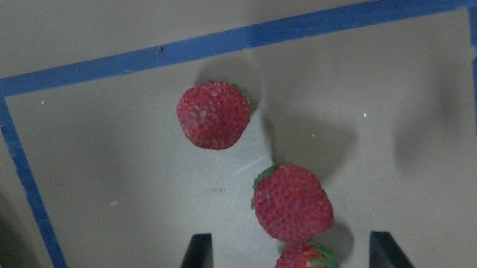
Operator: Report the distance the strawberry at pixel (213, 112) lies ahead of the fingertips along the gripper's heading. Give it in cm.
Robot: About 0.7 cm.
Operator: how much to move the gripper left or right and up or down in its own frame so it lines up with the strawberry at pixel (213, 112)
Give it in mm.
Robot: Left 31 mm, up 56 mm.
